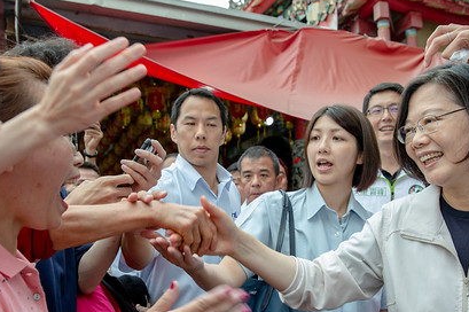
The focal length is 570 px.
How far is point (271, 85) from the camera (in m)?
2.492
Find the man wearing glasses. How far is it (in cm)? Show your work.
Pixel: (385, 135)
Opposite edges: (383, 83), (388, 201)
Size in pixels = √((388 − 383)² + (201 − 83)²) = 118 px
Actual size ≈ 39.3 cm
Depth = focal length × actual size / size in pixels = 570 × 39.3 / 118 = 189.8 cm
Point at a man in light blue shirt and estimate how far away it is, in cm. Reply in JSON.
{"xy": [189, 188], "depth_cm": 177.0}
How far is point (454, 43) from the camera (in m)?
1.175
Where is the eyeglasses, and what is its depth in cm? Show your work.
Pixel: (423, 126)
Opposite edges: (398, 138), (464, 107)
Size in pixels = √((464 − 398)² + (138 − 107)²) = 73 px
Actual size ≈ 14.7 cm
Depth = focal length × actual size / size in pixels = 570 × 14.7 / 73 = 114.8 cm
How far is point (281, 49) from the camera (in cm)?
261.2
